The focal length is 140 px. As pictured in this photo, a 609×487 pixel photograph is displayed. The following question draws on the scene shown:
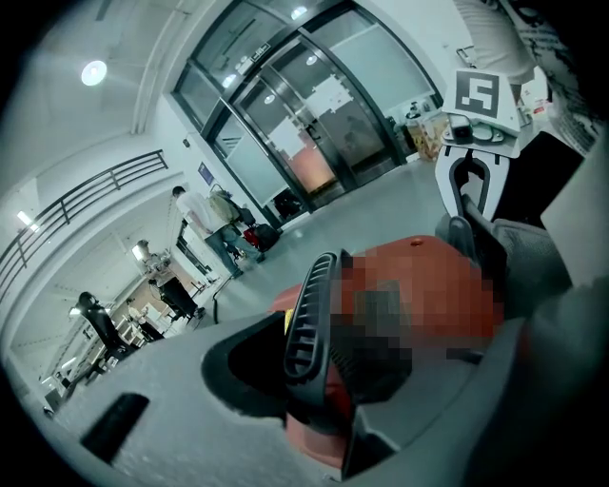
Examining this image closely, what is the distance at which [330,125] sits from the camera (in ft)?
5.489

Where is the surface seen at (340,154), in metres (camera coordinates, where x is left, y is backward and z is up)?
(-0.537, -1.897, 1.310)

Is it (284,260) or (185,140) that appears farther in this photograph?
(185,140)

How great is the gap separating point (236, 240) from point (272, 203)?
1148mm

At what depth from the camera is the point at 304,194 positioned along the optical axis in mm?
2482

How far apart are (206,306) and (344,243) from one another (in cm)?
246.2

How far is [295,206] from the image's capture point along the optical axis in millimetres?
2769

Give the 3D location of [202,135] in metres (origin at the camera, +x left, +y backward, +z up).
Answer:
(2.107, -2.178, 2.227)

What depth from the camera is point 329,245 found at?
1.212m

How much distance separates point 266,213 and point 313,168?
4.613 feet

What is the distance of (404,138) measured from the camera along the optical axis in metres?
1.515

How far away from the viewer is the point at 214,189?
240.9 centimetres

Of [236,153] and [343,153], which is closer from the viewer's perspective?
[343,153]

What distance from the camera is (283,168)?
2.275 metres

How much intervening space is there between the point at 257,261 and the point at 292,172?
1594 millimetres

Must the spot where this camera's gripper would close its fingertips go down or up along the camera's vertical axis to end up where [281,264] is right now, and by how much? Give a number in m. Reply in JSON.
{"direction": "down", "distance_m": 0.190}

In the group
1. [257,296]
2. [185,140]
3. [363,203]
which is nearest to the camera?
[257,296]

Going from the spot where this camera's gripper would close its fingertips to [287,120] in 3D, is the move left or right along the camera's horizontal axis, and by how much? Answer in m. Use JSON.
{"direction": "left", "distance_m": 0.252}

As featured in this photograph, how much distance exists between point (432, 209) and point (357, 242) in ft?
1.793

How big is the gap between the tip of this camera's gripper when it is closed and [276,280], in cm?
126.5

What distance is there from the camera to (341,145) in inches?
71.12

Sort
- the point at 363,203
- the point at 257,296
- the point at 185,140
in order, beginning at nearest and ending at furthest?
the point at 257,296
the point at 363,203
the point at 185,140

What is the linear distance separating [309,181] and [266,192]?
3.057 feet

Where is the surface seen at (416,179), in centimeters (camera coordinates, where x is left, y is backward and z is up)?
(-110.5, -113.0, 62.5)

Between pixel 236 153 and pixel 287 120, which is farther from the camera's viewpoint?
pixel 236 153

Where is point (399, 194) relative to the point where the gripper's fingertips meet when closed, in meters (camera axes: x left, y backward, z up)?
(-0.856, -1.016, 0.492)

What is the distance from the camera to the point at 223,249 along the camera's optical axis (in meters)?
2.122
